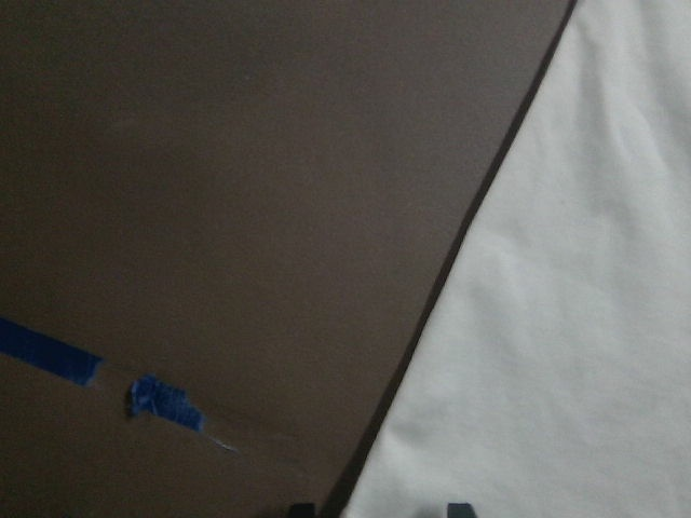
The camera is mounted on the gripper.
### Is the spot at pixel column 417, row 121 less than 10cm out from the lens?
no

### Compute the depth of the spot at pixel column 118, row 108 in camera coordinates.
16.6cm

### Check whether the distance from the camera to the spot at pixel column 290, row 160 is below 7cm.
no

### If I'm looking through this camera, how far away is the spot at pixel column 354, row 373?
16.2cm

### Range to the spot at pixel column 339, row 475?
15.8cm

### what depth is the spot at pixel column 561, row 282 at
17.0cm

